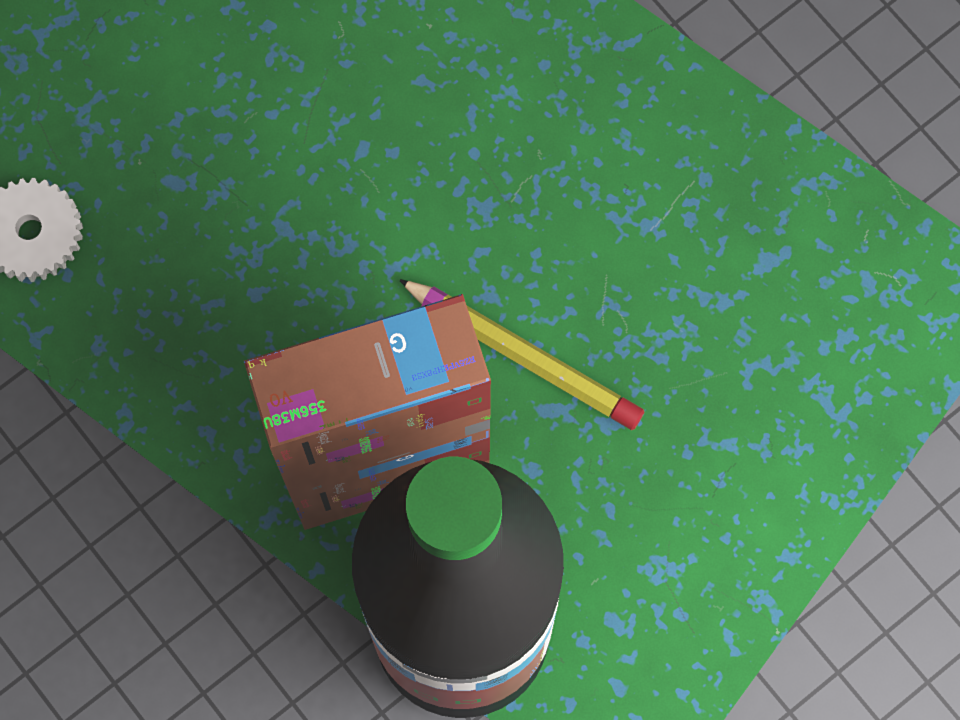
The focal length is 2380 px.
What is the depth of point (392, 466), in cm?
97.0
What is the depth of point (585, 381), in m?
1.047
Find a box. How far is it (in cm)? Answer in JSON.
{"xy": [373, 406], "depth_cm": 87.3}
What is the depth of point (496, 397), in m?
1.056
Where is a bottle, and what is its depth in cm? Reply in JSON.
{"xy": [459, 584], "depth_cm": 79.6}
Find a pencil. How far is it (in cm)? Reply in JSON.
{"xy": [540, 362], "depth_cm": 104.9}
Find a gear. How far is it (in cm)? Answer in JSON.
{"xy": [50, 237], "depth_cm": 106.5}
